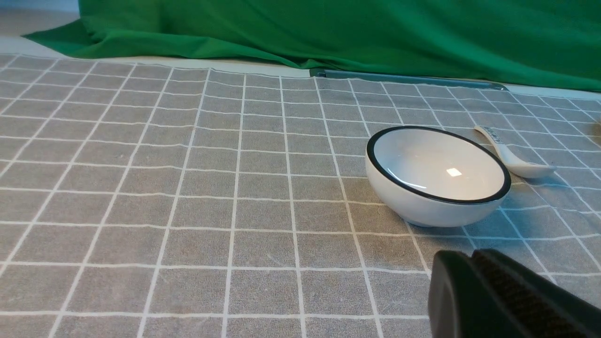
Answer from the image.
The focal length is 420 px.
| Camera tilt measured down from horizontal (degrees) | 34 degrees |
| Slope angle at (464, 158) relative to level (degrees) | 45 degrees |
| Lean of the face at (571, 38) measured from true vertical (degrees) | 5 degrees |
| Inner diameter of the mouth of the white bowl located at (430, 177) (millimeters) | 104 mm |
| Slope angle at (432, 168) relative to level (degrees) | 28 degrees |
